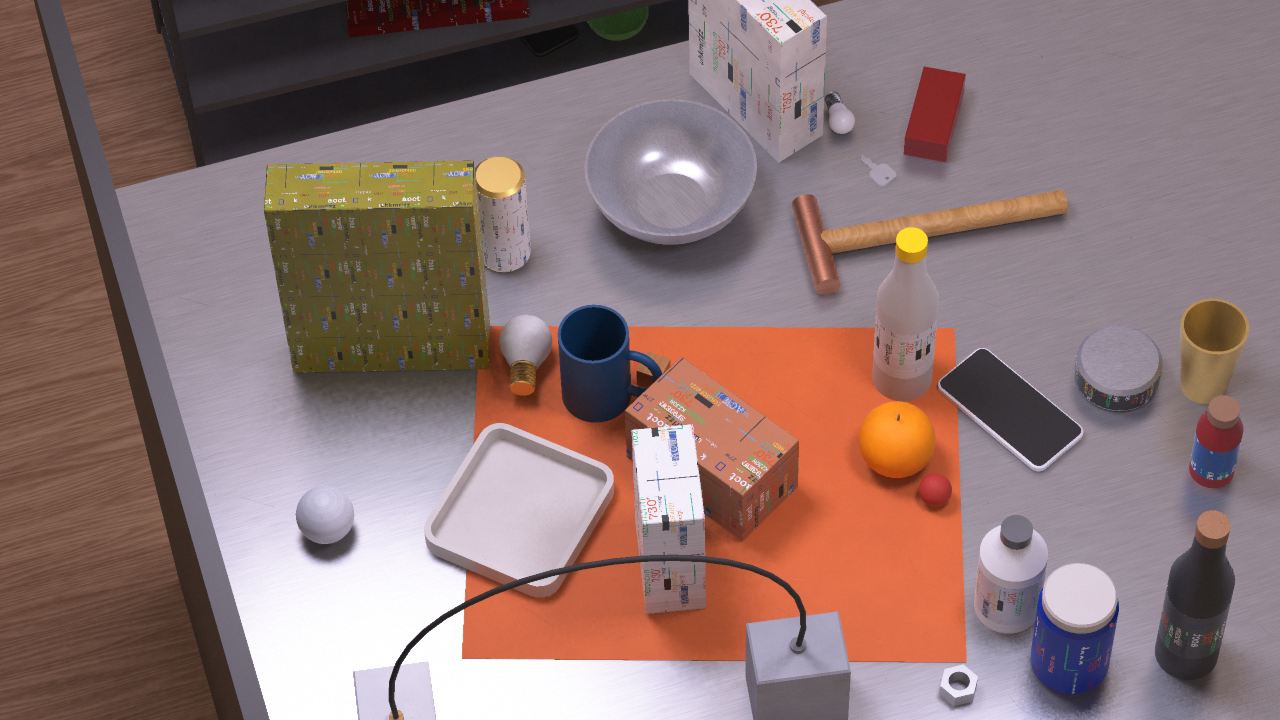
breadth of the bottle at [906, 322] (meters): 0.06
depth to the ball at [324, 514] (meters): 3.41
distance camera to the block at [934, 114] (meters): 3.70
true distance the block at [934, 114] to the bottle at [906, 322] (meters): 0.36
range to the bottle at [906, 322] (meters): 3.42
